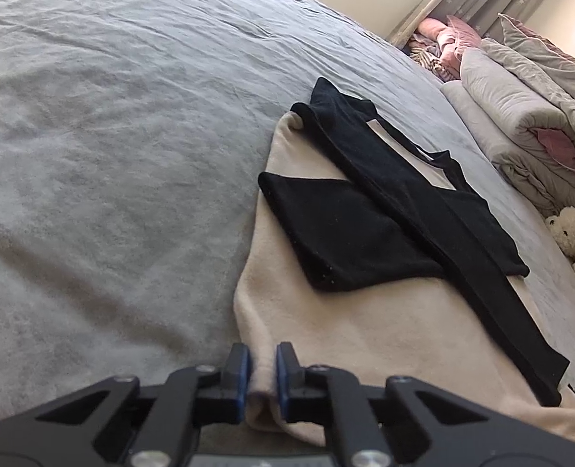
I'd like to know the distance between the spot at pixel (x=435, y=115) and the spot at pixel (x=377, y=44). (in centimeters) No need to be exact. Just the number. 56
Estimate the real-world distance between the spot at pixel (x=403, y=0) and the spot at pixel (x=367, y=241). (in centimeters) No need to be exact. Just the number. 257
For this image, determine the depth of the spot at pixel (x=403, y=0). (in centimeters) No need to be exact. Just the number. 213
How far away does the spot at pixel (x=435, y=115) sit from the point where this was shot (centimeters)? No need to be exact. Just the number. 82
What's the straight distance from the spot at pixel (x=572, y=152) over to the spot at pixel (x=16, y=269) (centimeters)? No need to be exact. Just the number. 110
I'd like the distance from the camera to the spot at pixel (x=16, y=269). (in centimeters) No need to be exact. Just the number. 13
